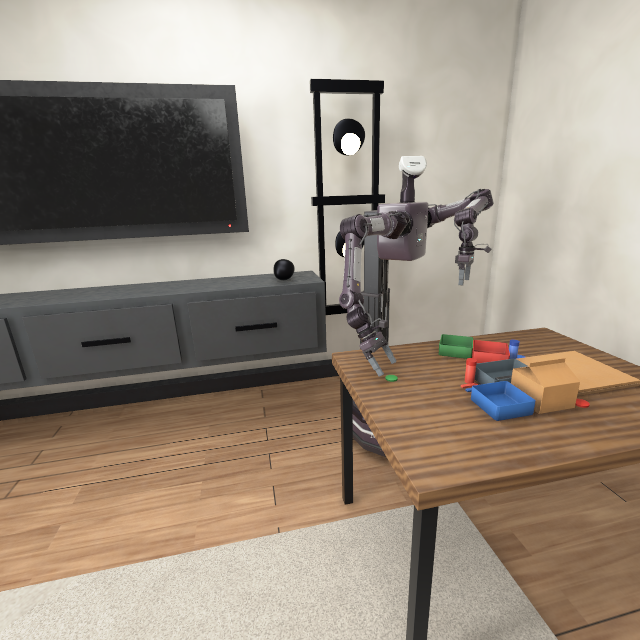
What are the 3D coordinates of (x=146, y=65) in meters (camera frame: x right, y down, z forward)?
(-1.055, -1.548, 2.209)

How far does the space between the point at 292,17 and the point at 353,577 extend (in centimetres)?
305.2

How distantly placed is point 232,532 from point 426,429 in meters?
1.128

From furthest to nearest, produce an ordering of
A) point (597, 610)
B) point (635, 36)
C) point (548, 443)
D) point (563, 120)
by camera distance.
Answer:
point (563, 120) > point (635, 36) > point (597, 610) > point (548, 443)

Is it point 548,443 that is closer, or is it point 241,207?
point 548,443

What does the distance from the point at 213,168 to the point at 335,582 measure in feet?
7.411

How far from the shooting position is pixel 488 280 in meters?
3.174

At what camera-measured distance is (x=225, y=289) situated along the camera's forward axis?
204.8cm

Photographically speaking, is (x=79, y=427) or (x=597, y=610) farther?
(x=79, y=427)

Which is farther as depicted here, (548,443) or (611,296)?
(611,296)

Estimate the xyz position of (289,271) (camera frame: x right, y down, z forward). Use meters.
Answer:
(-0.182, -0.289, 2.163)

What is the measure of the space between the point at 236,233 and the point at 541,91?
230.1cm

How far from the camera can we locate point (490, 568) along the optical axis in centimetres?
142.3

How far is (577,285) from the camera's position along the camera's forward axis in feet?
7.675

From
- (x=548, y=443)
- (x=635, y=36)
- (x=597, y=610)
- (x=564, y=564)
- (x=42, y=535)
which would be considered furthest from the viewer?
(x=635, y=36)

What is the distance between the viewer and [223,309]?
2043 millimetres

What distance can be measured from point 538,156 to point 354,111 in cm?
132.3

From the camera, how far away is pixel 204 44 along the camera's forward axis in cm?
223.8

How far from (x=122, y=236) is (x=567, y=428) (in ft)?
8.115

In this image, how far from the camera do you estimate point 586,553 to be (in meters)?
1.490

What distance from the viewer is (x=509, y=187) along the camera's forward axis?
283.7cm

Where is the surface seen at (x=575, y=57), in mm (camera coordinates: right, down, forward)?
(1547, -1589, 2199)

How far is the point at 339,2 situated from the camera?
7.608ft
